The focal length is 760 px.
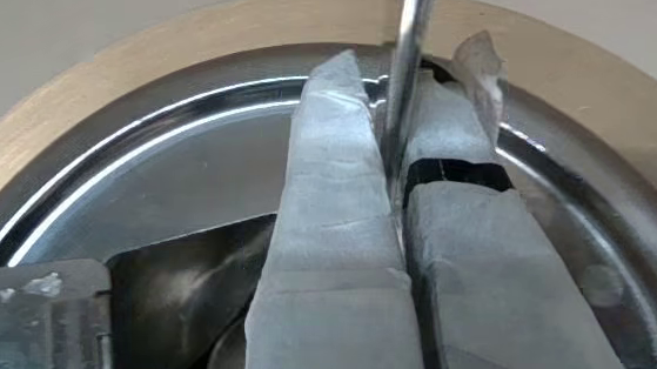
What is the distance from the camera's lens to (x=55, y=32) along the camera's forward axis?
0.891ft

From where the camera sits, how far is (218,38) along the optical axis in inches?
9.42

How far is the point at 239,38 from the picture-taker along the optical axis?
237 mm

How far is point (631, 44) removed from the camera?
22.8cm
